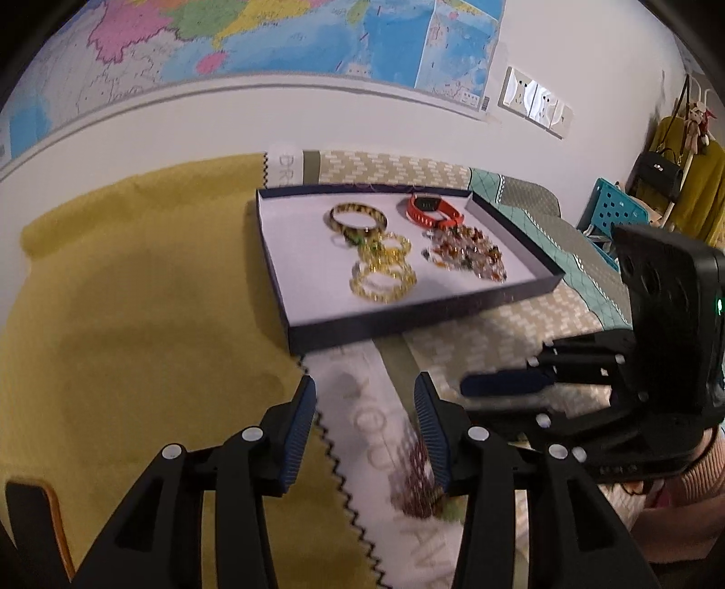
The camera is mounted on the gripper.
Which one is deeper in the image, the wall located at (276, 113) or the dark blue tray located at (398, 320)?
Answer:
wall
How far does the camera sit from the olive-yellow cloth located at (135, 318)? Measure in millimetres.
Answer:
158
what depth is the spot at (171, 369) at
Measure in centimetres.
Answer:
14.1
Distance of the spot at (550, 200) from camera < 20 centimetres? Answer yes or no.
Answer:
no
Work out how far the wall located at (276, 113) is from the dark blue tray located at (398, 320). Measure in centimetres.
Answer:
30.5
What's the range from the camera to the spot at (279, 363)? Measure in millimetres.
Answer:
162
